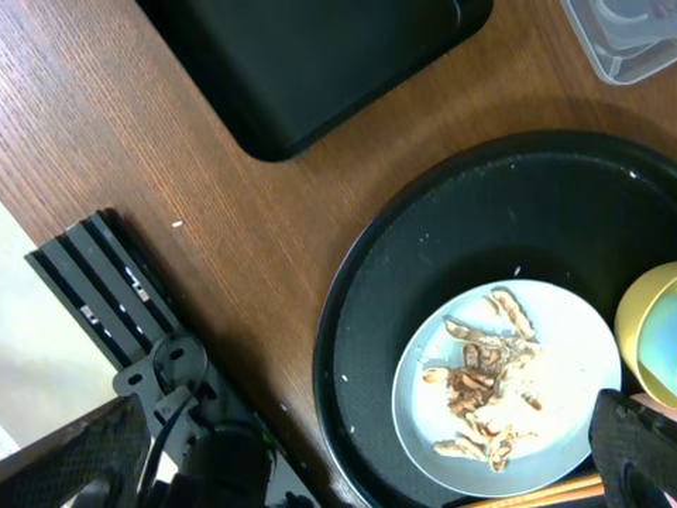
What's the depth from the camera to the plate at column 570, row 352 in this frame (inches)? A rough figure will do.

14 in

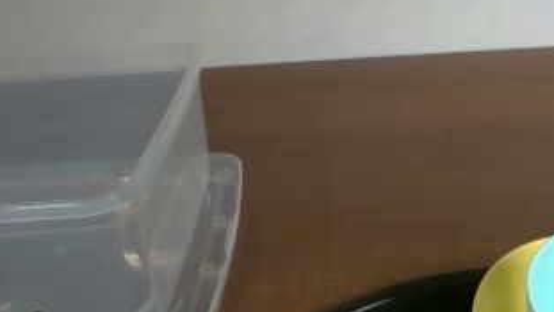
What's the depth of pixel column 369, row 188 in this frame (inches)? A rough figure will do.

17 in

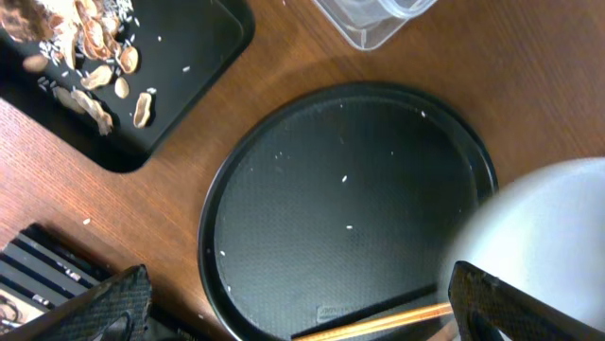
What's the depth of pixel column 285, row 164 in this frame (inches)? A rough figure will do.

13 in

